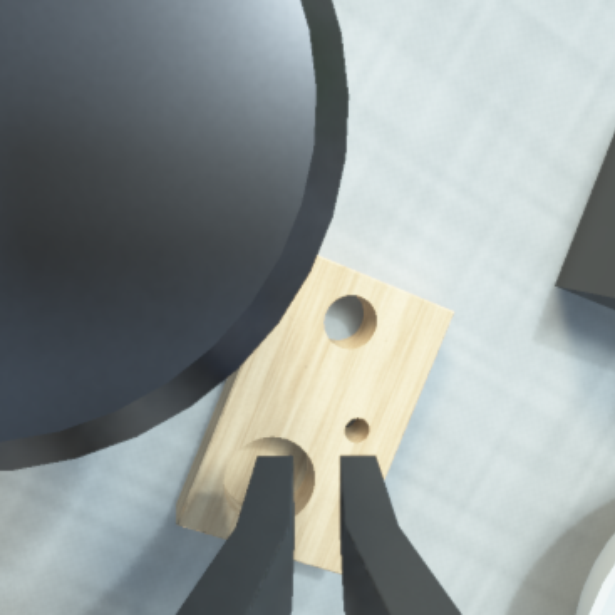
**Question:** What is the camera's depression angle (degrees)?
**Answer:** 76 deg

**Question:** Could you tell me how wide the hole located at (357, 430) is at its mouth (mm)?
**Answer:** 7 mm

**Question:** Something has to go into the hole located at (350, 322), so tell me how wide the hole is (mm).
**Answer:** 14 mm

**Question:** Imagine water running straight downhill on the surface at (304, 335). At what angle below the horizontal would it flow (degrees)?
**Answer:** 0 deg

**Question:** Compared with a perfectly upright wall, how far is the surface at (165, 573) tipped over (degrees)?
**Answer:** 90 deg

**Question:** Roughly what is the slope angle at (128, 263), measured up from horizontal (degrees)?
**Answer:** 0 deg

